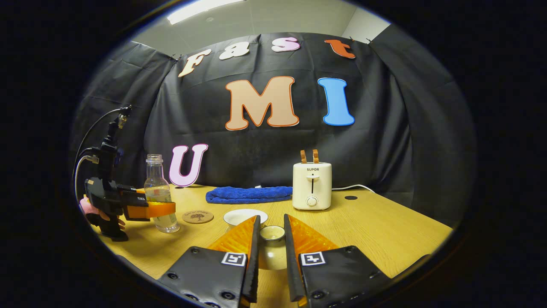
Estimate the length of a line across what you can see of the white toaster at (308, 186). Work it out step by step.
Real size ≈ 12.4 cm
Edges: (292, 186), (331, 186)
Size in pixels = 331 − 292 = 39 px
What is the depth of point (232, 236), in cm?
9.4
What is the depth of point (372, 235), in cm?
18.6
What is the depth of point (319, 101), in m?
0.64
